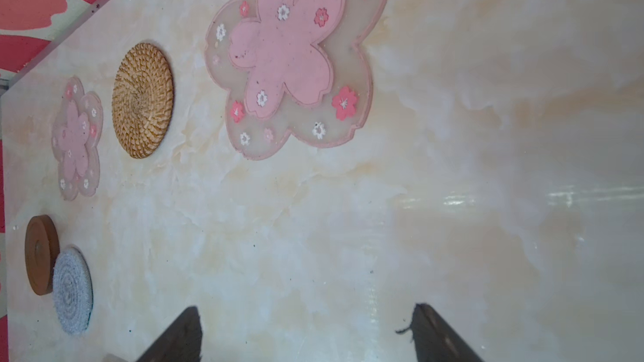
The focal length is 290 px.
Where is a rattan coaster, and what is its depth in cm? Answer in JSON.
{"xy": [144, 88], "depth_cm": 29.1}
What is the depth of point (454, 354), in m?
0.070
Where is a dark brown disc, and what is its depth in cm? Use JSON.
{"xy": [42, 238], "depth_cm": 43.1}
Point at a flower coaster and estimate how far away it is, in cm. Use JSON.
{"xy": [286, 57], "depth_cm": 20.3}
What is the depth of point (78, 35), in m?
0.387
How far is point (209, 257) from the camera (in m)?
0.245
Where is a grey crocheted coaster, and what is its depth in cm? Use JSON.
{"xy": [71, 276], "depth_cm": 38.2}
